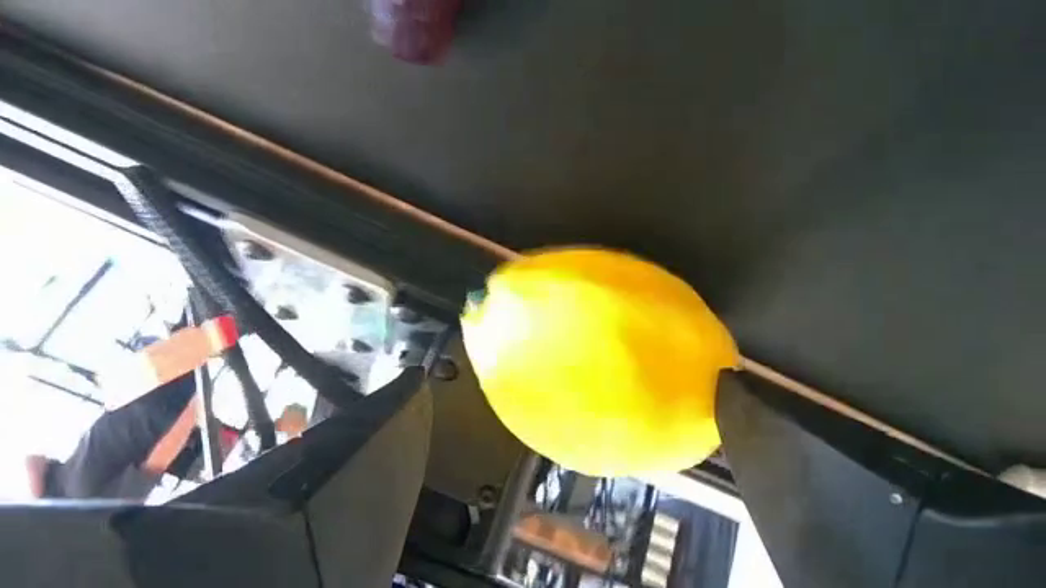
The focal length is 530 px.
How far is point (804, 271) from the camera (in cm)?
11.0
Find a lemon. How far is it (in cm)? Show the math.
Location: (597, 358)
Opposite edges: (462, 331), (716, 388)
Size in pixels = sqrt((716 - 462)**2 + (388 - 331)**2) = 260 px
True size ~ 5.4 cm
Depth = focal length * true size / size in pixels = 530 * 5.4 / 260 = 11.0 cm
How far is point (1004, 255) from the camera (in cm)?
9.0
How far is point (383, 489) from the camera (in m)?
0.078
